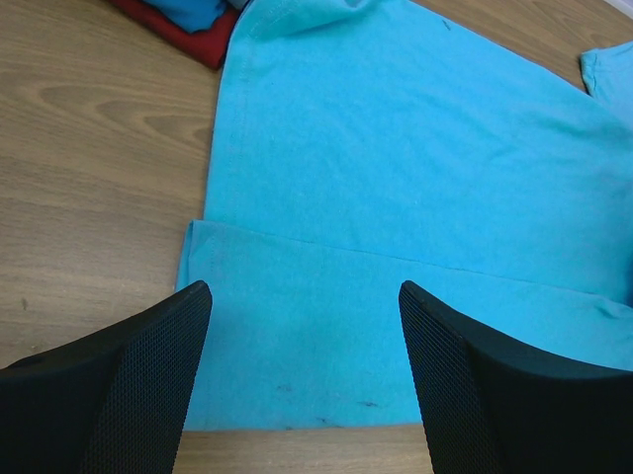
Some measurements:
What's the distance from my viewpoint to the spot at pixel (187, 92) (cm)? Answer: 23 cm
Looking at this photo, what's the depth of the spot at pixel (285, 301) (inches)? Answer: 9 in
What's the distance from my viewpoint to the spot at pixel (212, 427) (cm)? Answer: 20 cm
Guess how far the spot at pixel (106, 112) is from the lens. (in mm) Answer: 207 mm
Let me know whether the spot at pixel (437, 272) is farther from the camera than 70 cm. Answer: no
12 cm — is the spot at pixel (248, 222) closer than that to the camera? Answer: no
